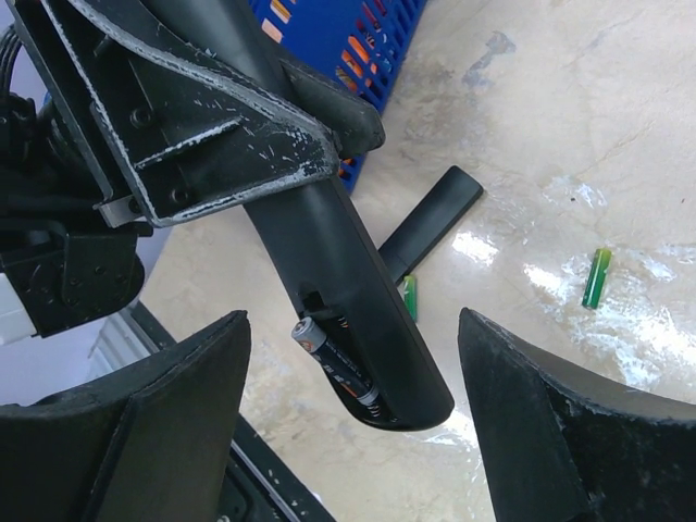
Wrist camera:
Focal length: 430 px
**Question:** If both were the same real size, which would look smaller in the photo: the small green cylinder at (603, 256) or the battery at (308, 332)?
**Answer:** the small green cylinder

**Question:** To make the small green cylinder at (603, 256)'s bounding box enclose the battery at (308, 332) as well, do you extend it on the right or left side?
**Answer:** left

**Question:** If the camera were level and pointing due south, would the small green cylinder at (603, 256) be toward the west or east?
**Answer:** west

